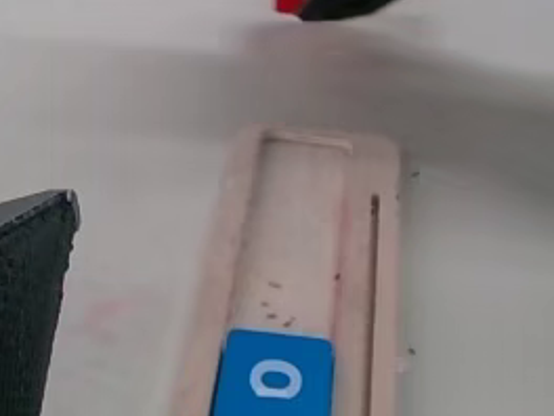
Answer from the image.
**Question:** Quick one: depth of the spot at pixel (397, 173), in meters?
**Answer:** About 0.288 m

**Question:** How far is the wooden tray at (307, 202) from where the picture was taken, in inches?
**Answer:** About 10.9 in

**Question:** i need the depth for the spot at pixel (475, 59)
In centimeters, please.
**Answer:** About 34.4 cm

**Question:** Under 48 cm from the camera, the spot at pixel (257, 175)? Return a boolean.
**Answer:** True

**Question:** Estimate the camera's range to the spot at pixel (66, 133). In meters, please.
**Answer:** About 0.288 m

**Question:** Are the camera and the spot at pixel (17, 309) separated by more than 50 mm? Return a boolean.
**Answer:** True

